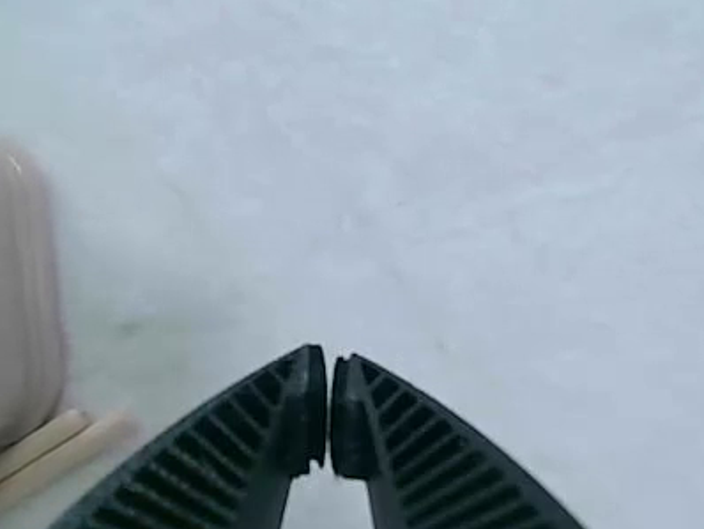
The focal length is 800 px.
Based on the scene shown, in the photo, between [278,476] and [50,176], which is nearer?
[278,476]

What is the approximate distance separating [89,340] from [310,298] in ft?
0.176

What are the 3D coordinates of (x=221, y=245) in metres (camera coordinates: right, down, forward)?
(-0.030, -0.004, 0.185)

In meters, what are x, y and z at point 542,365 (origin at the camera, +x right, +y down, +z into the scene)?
(0.042, 0.023, 0.179)

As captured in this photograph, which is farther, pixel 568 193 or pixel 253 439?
pixel 568 193

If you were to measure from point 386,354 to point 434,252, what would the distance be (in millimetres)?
26

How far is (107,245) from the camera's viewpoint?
0.188 meters

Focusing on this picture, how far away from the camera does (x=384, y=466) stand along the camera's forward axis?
0.107 metres

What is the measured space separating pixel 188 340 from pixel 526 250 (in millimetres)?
80

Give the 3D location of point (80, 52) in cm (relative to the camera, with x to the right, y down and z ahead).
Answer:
(-6.3, -4.9, 18.7)

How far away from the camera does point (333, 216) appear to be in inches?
7.18

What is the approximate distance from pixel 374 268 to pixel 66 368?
77 mm

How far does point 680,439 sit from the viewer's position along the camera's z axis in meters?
0.177

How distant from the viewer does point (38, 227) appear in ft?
0.614

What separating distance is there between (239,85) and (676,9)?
0.319ft

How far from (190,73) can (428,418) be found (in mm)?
106

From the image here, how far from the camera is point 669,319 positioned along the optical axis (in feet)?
0.579

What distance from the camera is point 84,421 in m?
0.189

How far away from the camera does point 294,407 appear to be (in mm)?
124

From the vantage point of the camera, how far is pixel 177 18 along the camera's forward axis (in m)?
0.184
